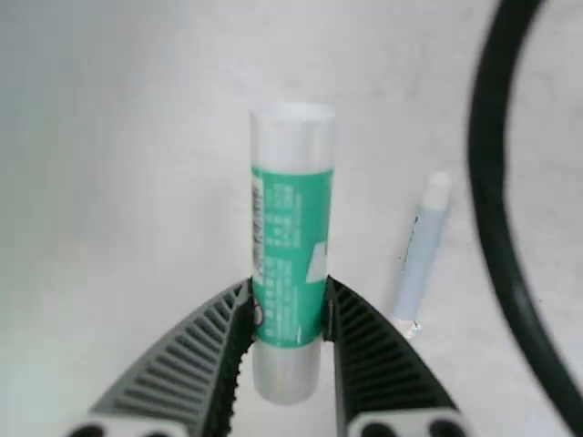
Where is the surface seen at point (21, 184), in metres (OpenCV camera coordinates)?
(-0.144, -0.016, 0.230)

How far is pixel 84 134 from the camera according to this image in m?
0.212

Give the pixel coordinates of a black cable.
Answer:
(505, 228)

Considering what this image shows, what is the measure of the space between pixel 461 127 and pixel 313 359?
0.389 feet

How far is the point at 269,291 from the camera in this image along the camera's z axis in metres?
0.116

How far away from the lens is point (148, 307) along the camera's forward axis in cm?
23.9

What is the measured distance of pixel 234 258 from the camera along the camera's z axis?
22.1cm

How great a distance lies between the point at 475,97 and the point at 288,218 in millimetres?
117

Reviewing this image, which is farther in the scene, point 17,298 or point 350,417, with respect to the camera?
point 17,298

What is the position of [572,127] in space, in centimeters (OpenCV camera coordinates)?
(11.9, -3.5, 16.9)

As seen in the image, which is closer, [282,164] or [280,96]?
[282,164]

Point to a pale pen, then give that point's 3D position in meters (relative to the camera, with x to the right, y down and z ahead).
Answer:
(420, 259), at (0.066, 0.022, 0.198)

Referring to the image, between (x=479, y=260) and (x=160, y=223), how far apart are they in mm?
160

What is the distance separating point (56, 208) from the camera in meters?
0.231

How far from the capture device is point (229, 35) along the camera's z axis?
0.604 ft

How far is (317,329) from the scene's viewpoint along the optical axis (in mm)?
123

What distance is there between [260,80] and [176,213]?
0.081 meters

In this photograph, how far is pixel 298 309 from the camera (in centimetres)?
11.6

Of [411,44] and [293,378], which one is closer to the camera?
[293,378]
